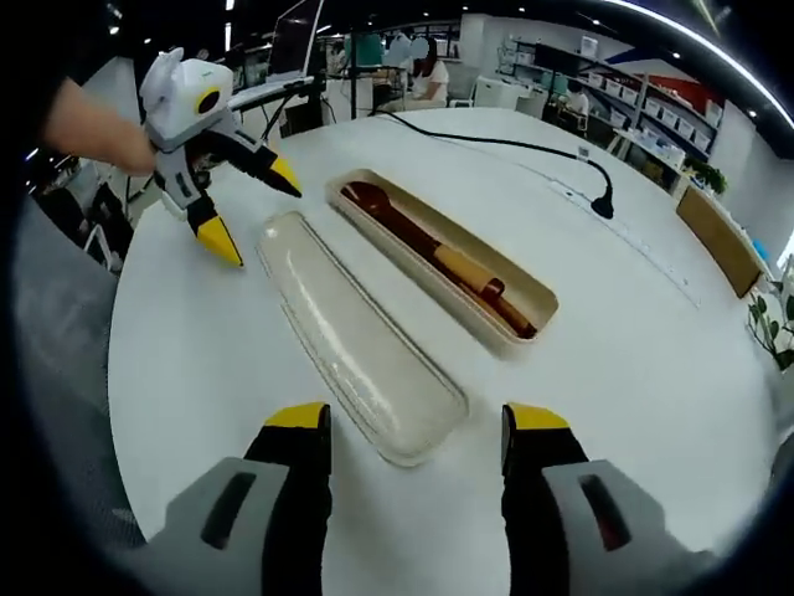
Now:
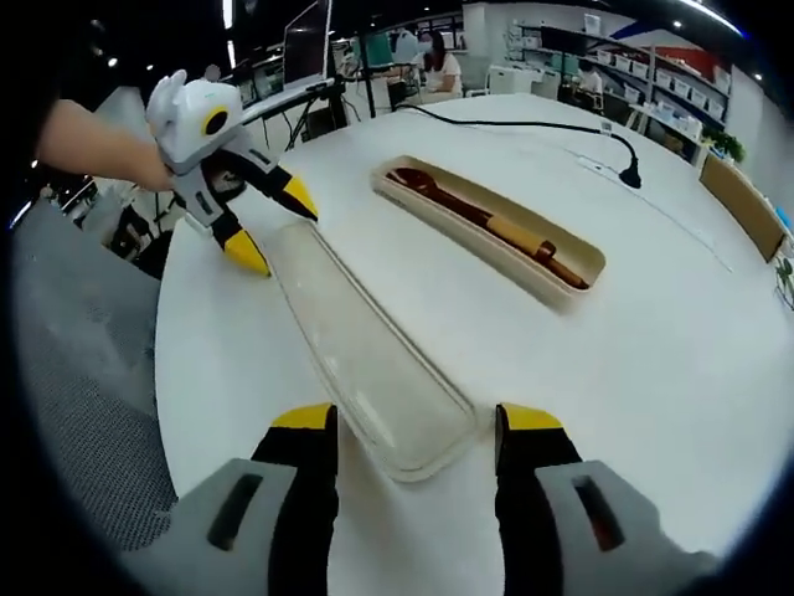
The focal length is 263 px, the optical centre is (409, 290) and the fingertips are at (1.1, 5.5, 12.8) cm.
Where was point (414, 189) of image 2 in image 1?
[365, 208]
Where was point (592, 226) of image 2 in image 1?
[553, 257]
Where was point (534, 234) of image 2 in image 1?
[484, 267]
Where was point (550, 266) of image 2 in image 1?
[496, 305]
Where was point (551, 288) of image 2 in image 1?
[492, 332]
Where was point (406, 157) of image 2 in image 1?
[365, 170]
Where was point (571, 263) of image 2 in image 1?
[520, 303]
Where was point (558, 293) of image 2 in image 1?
[499, 339]
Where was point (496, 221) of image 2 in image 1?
[445, 250]
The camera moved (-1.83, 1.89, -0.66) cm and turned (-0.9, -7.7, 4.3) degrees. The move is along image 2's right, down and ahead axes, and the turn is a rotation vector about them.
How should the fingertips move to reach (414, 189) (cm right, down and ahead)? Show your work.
In image 1: (365, 208)
Lens distortion: too large to triangulate
Depth: about 23.1 cm
Right of the camera: about 0.5 cm
Down from the camera: about -9.3 cm
From the fingertips = (right, down, depth) - fingertips = (0.5, -9.3, 23.1) - (1.1, 5.5, 12.8) = (-0.6, -14.8, 10.3) cm
Would the fingertips close on that exact spot? no
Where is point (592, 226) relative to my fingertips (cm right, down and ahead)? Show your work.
In image 1: (553, 257)
Lens distortion: too large to triangulate
Depth: about 20.3 cm
Right of the camera: about 17.5 cm
Down from the camera: about -6.1 cm
From the fingertips = (right, down, depth) - fingertips = (17.5, -6.1, 20.3) - (1.1, 5.5, 12.8) = (16.4, -11.6, 7.5) cm
Would the fingertips close on that exact spot? no
